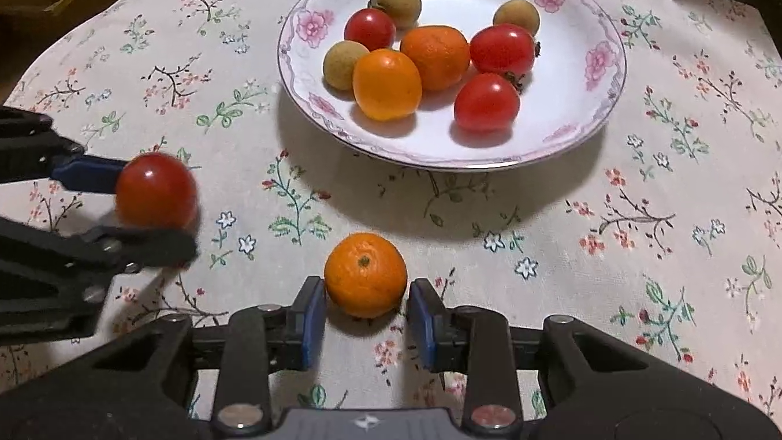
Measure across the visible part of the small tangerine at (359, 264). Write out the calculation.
Actual size ≈ 3.1 cm
Endpoints: (346, 237), (385, 315)
Apparent size = √((385 − 346)² + (315 − 237)²) = 87 px
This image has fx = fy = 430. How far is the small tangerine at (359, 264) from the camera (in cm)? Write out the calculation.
Distance from the camera = focal length × actual size ÷ apparent size = 430 × 3.1 ÷ 87 = 15.3 cm
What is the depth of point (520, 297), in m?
0.16
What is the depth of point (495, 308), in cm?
16.0
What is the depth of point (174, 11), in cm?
29.9
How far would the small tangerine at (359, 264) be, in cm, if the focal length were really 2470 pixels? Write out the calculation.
Distance from the camera = focal length × actual size ÷ apparent size = 2470 × 3.1 ÷ 87 = 88.0 cm
